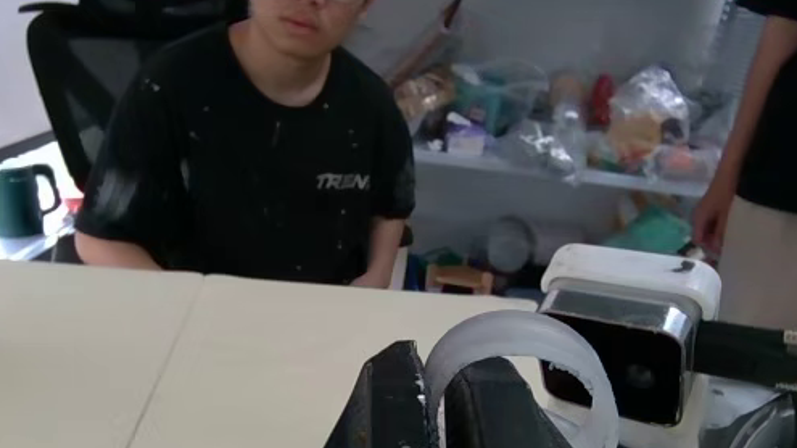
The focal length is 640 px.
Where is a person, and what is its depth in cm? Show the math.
Location: (272, 136)
Edge pixels: (128, 86), (398, 108)
Span in pixels = sqrt((398 - 128)^2 + (108 - 86)^2) = 271 px
Physical span ≈ 40.1 cm
Distance from the camera = focal length * physical span / span in pixels = 640 * 40.1 / 271 = 94.7 cm
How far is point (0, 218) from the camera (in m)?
1.394
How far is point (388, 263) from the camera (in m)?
1.122
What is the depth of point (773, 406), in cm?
26.2
